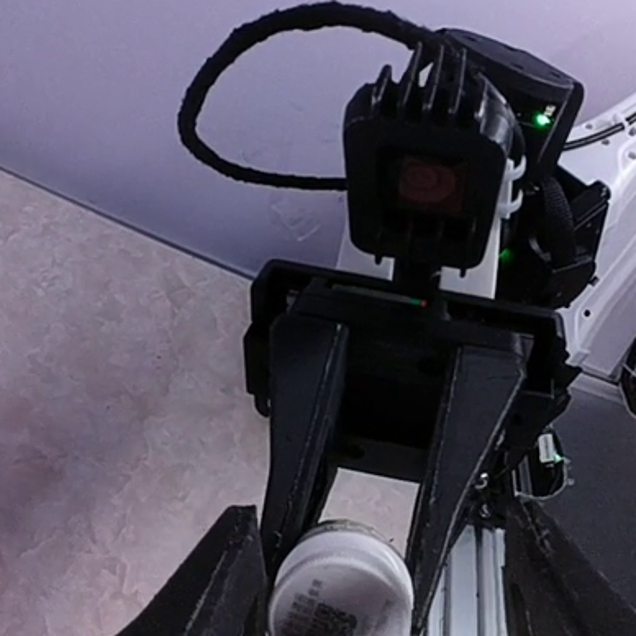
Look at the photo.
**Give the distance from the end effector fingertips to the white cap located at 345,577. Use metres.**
0.011

